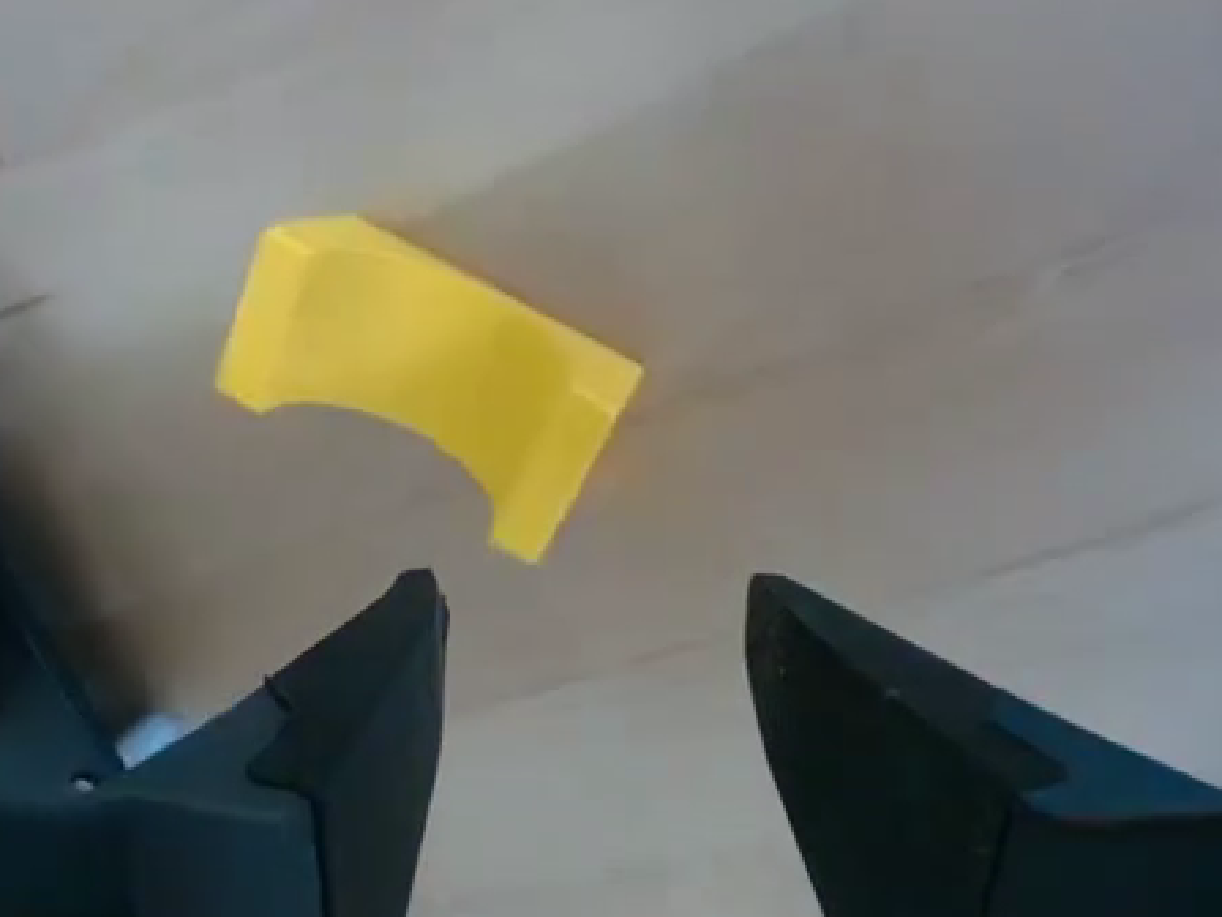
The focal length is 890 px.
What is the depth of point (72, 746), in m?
0.194
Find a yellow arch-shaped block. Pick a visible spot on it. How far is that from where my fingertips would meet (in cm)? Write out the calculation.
Where the fingertips would meet: at (584, 624), depth ≈ 11.0 cm
Yellow arch-shaped block: at (426, 380), depth ≈ 15.9 cm
Ahead = object depth - fingertip depth = 15.9 - 11.0 = 4.9 cm
Right of the fingertips ≈ -2.4 cm
Down from the fingertips ≈ -3.5 cm
Total distance = √(ahead² + right² + down²) = √(4.9² + (-2.4)² + (-3.5)²) = 6.5 cm
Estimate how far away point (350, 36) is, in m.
0.149
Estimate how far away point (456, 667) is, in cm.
18.7
